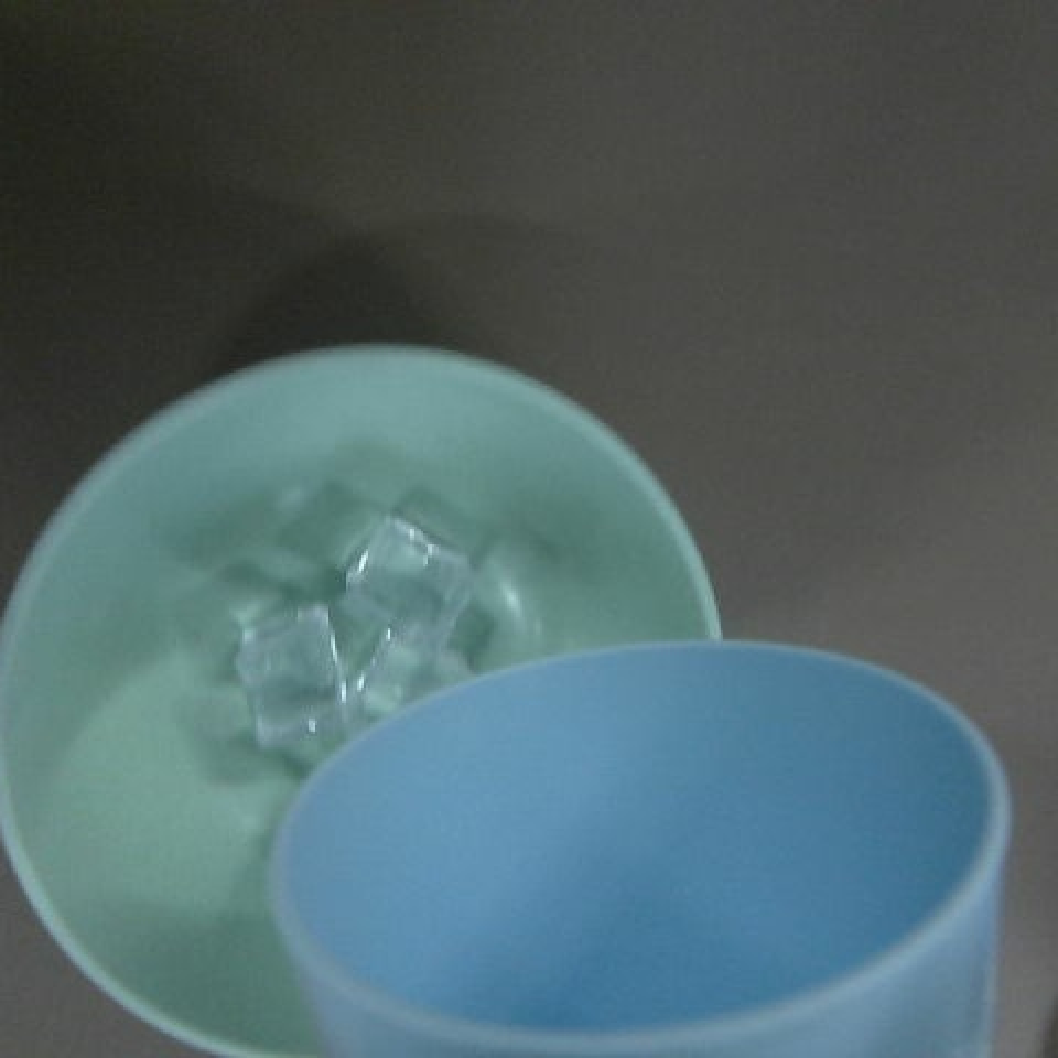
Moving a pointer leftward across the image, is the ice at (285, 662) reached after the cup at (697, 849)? yes
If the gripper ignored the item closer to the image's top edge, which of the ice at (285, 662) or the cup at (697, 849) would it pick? the cup
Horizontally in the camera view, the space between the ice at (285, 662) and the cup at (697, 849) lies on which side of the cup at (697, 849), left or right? left
